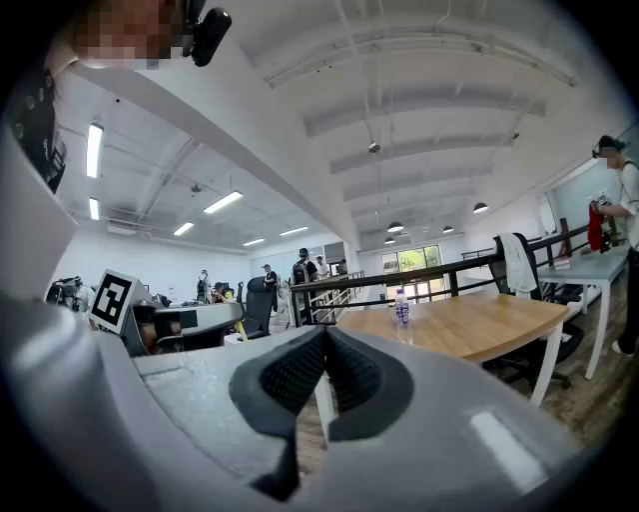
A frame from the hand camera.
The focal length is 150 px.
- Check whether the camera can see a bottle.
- Yes
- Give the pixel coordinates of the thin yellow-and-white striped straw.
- Not in the image
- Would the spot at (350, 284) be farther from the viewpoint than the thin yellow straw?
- No thin yellow straw in view
